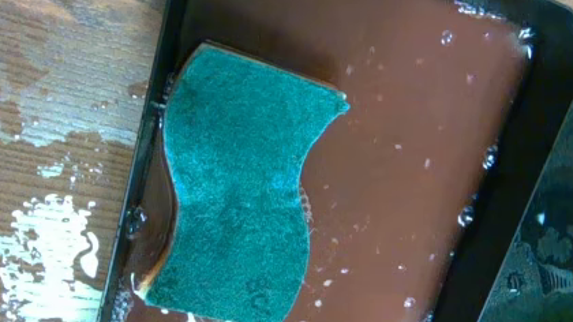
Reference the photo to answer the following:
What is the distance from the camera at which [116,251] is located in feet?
0.577

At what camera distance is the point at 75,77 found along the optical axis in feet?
0.633

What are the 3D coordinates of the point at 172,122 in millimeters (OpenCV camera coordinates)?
(-46, -15, 180)

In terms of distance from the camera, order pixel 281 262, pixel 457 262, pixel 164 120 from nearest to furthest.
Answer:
pixel 164 120 → pixel 281 262 → pixel 457 262

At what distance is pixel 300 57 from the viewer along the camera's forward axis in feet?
0.692

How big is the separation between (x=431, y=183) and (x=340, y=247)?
61 mm

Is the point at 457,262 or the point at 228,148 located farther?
the point at 457,262

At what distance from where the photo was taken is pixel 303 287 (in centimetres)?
23.7

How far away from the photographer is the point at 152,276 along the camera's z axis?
194 millimetres

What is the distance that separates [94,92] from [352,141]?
12.3 cm

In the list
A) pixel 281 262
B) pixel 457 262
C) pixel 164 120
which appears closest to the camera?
pixel 164 120

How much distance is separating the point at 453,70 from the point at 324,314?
0.148 m

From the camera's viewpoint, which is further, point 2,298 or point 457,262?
point 457,262

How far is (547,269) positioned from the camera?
0.926 feet

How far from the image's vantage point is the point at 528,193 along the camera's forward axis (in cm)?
21.8

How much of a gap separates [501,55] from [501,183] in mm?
67

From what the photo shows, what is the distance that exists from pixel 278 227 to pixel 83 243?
0.308 feet

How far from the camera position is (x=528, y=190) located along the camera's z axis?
21.9 centimetres

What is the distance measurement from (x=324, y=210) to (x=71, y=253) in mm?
125

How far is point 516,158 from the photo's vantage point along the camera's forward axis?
23.0 centimetres

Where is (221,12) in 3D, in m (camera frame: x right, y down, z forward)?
(-0.028, -0.064, 0.197)

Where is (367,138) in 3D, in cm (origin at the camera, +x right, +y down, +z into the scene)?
(4.1, -1.1, 22.8)

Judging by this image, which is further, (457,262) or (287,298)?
(457,262)
